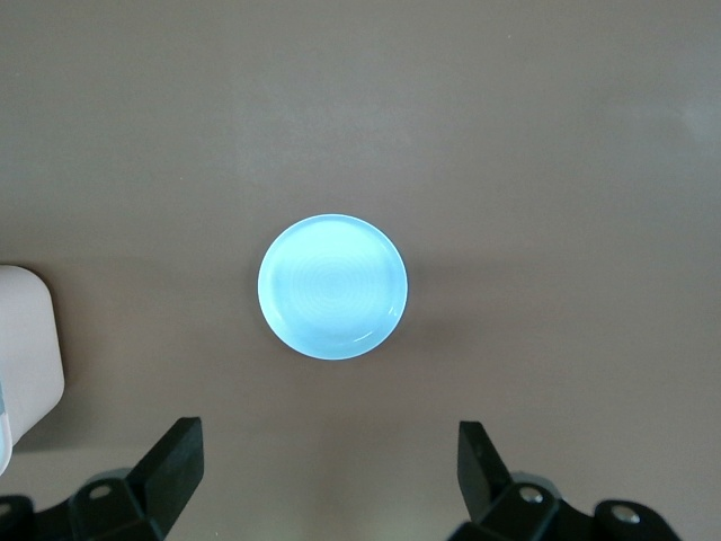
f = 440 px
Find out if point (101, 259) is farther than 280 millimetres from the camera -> yes
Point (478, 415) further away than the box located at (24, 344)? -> yes
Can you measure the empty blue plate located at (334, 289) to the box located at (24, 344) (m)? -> 0.348 metres
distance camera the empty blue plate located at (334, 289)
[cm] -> 55.4 centimetres
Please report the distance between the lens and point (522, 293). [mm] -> 569 millimetres
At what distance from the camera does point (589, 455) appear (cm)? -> 61.5 centimetres
